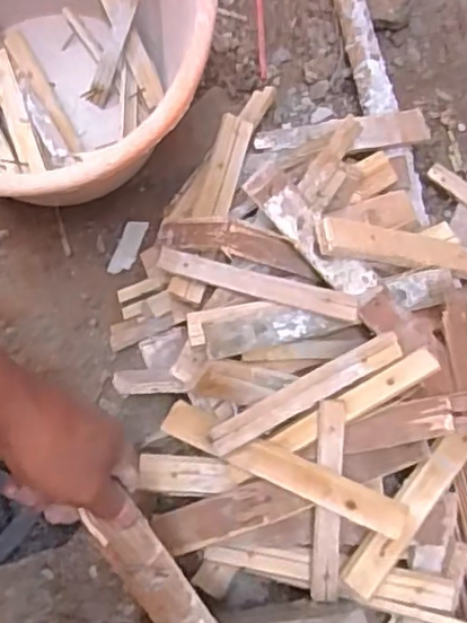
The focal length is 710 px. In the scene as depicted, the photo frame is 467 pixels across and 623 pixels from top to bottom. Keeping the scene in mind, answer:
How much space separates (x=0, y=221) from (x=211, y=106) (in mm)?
248

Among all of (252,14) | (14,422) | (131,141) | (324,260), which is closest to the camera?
(14,422)

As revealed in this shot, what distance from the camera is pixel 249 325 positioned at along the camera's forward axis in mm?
555

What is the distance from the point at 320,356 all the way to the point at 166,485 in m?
0.165

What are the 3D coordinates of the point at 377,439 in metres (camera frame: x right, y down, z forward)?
(0.110, 0.096, 0.578)

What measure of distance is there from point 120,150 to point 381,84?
1.199 ft

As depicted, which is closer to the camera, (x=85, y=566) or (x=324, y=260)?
(x=324, y=260)

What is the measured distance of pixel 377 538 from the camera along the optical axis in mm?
608

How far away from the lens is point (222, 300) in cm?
57.6

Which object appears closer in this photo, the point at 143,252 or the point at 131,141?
the point at 131,141

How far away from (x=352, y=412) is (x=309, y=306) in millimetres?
94

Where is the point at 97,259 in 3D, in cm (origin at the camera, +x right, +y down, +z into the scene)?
(-13.0, -5.0, 66.7)

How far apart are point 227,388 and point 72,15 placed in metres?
0.426

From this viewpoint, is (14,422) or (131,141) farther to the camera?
(131,141)

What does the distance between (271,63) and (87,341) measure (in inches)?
14.30

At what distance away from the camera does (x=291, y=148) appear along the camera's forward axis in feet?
2.219

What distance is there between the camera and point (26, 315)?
667mm

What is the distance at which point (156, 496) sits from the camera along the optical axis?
2.019 feet

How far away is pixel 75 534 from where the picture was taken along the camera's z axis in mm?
634

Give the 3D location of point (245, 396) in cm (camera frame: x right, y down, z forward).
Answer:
(0.8, 6.4, 56.8)

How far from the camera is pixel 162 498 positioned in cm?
61.5

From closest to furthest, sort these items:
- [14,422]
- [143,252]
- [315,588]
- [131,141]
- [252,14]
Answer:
[14,422]
[131,141]
[315,588]
[143,252]
[252,14]

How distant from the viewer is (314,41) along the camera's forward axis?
760 millimetres
